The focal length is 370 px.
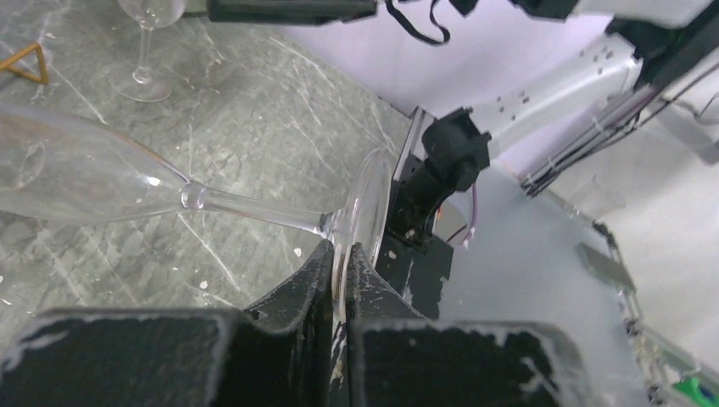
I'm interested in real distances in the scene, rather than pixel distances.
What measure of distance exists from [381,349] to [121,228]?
1.202 feet

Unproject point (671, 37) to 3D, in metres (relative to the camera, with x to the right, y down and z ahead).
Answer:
(0.336, -0.181, 0.389)

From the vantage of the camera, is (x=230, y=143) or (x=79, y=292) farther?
(x=230, y=143)

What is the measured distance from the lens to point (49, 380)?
0.03m

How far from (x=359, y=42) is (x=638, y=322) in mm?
735

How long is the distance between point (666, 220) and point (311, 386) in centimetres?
110.2

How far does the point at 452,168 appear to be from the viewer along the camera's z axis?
18.15 inches

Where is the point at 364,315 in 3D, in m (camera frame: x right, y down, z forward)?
(0.001, 0.023, 0.077)

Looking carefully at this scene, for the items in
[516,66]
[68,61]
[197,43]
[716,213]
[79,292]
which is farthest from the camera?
[716,213]

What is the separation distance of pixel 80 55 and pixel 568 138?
0.80 m

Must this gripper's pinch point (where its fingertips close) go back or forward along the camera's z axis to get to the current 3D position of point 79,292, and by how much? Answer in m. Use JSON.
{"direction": "forward", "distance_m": 0.133}

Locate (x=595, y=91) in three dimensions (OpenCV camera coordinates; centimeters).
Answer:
(27.9, -13.5, 42.6)

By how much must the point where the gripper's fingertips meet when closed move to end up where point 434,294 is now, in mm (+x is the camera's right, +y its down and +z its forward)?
(102, 94, 311)

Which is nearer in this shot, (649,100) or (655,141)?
(649,100)

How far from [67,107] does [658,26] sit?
0.63 metres

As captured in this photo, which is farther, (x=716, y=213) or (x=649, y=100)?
(x=716, y=213)

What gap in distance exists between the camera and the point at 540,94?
434mm

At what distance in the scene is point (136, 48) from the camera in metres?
0.48

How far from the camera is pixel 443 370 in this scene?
31mm

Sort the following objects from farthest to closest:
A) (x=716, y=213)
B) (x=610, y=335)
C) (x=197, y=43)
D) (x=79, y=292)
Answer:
(x=716, y=213) > (x=610, y=335) > (x=197, y=43) > (x=79, y=292)

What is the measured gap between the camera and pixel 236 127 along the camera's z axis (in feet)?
1.57

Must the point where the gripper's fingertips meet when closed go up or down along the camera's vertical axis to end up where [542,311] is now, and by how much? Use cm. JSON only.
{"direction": "down", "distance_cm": 14.4}

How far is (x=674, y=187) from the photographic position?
825mm

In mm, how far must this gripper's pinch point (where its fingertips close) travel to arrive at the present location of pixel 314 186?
338

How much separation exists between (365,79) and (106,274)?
60.8 centimetres

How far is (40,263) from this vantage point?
282mm

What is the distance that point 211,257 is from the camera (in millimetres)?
353
